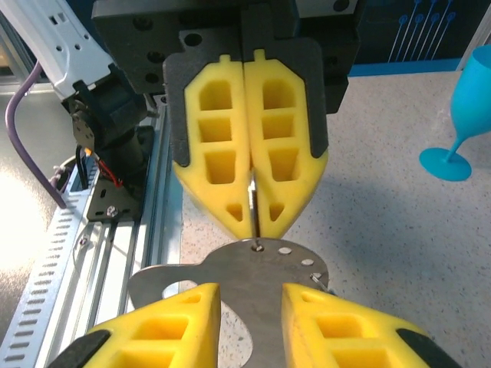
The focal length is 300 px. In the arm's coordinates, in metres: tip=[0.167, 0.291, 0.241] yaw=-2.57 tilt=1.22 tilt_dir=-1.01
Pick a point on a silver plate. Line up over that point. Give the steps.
Silver plate: pixel (251, 276)
Going straight down, the gripper lands at: (249, 325)
Offset right in the image ≈ 0.001 m
Offset up in the image ≈ 0.010 m
Image right, in the arm's axes = (cos(yaw), sin(yaw)) = (cos(-2.57), sin(-2.57)) = (-0.841, -0.541)
Image up, in the arm's axes = (-sin(yaw), cos(yaw)) = (0.541, -0.841)
Move = offset right · image right + offset up · image up = 0.001 · (-0.841, -0.541) + 0.010 · (0.541, -0.841) = (0.005, -0.009) m
New position = tip + move = (0.167, 0.291) + (0.005, -0.009) = (0.172, 0.282) m
Length of the move = √(0.005² + (-0.009)²) = 0.010 m
Lined up before the move (within 0.02 m)? 0.010 < 0.02, so yes
